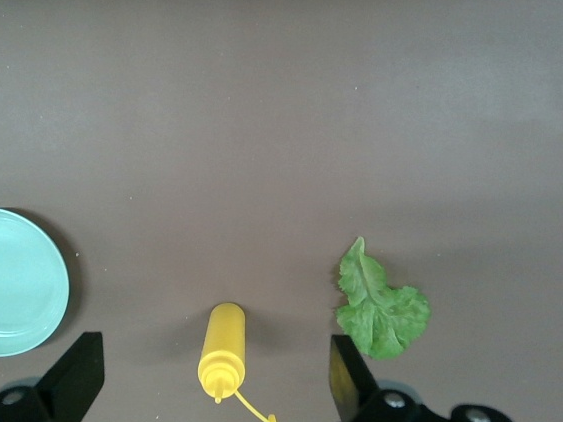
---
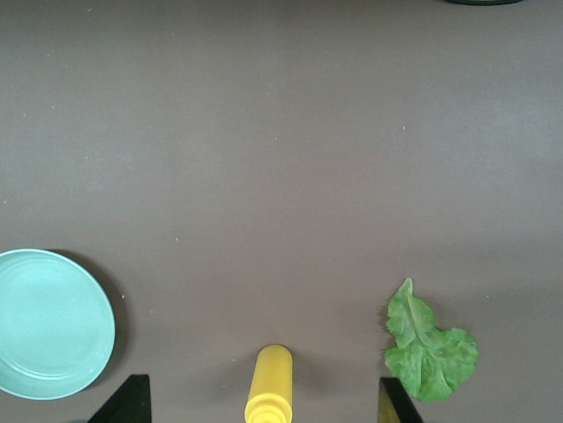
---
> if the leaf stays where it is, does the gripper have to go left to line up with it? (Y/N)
N
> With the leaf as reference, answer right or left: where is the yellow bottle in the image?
left
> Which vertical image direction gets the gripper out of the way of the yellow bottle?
up
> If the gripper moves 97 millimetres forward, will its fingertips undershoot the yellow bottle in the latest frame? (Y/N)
Y
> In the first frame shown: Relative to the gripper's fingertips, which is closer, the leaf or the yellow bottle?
yellow bottle
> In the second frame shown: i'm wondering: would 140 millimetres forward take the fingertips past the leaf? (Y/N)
N
